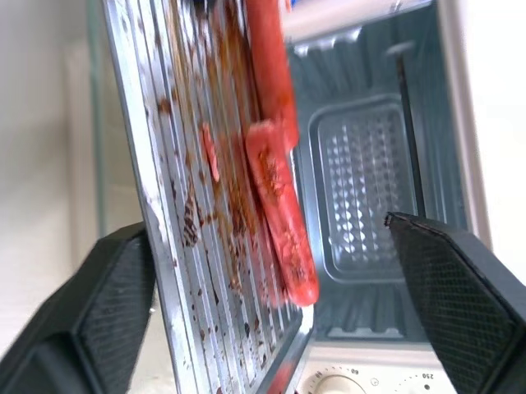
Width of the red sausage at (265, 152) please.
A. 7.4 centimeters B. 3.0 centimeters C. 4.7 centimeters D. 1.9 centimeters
D
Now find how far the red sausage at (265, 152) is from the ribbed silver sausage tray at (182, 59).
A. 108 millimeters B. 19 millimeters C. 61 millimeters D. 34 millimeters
C
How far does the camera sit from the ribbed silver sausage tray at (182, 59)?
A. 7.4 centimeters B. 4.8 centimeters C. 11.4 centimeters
C
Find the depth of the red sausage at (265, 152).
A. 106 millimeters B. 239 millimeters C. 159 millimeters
C
